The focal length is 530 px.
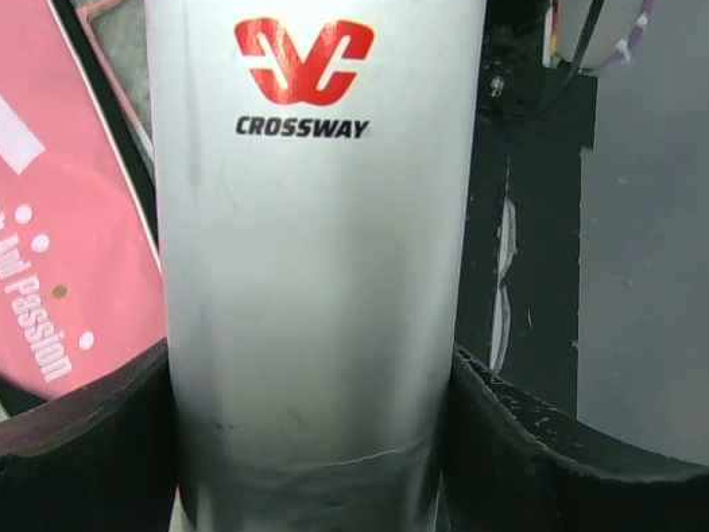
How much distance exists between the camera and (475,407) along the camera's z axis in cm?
9.9

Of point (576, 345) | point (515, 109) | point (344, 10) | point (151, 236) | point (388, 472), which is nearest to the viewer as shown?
point (344, 10)

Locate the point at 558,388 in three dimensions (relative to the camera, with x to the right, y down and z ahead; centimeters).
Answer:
(12.6, 7.6, 32.6)

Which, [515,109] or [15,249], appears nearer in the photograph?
[15,249]

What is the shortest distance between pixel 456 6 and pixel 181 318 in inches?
2.80

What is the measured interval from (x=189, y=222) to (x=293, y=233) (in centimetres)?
1.9

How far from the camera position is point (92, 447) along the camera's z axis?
78mm

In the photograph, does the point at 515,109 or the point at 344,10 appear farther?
the point at 515,109

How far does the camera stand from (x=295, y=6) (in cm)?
7.6

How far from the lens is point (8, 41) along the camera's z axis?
36.3cm

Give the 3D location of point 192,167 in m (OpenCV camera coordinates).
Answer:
(-0.026, -0.016, 0.086)

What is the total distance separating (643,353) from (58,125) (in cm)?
40.6

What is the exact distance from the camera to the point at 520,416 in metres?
0.091

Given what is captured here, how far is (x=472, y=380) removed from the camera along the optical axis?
0.358 ft

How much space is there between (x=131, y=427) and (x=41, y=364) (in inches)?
9.31

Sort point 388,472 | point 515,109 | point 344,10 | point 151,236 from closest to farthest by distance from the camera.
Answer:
point 344,10 → point 388,472 → point 151,236 → point 515,109

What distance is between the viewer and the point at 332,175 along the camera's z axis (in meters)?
0.083

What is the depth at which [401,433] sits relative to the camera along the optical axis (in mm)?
101

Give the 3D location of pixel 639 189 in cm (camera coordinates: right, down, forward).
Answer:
(20.1, -5.4, 37.7)

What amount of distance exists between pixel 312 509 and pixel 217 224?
57 mm

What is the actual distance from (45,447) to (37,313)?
27.1cm

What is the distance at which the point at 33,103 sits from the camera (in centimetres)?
34.6

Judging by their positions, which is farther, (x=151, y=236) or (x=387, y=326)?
(x=151, y=236)
